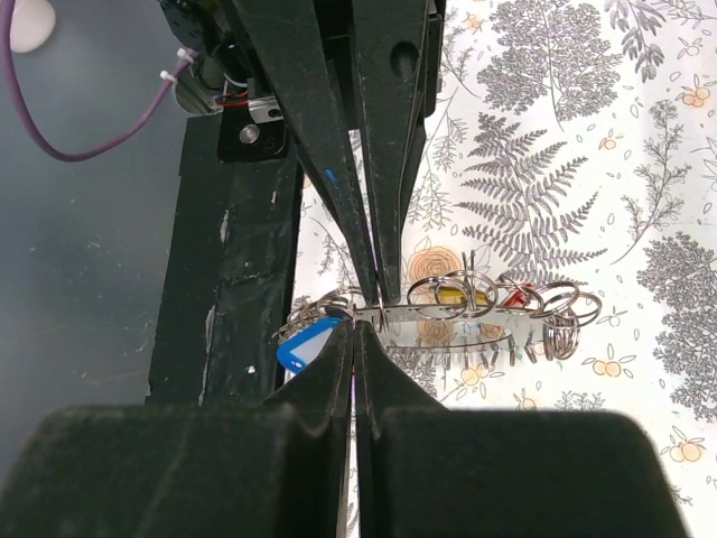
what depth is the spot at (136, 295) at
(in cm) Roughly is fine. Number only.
40

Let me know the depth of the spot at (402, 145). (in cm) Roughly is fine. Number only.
13

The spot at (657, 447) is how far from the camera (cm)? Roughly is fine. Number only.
27

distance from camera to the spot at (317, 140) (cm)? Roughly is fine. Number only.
13

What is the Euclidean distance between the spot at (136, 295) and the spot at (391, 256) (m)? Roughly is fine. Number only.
0.33

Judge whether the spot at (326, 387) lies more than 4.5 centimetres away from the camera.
yep

